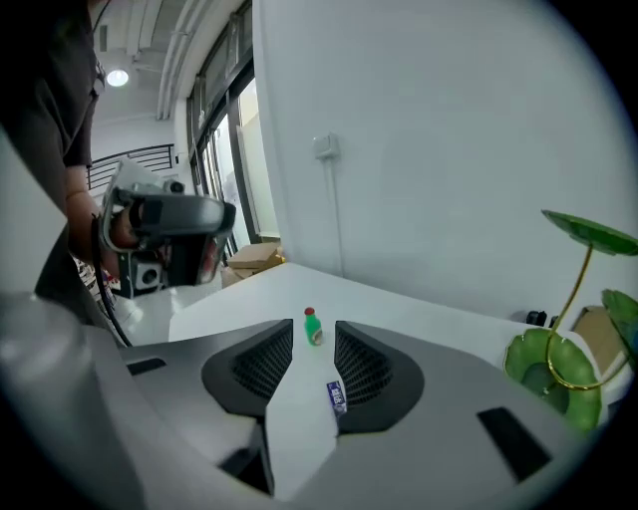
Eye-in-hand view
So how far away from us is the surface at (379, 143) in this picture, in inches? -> Approx. 16.2 in
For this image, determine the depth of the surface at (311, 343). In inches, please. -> Approx. 12.1 in
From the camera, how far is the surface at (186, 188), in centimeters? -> Approx. 298.8 cm
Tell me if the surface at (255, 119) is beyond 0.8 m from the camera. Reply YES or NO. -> YES
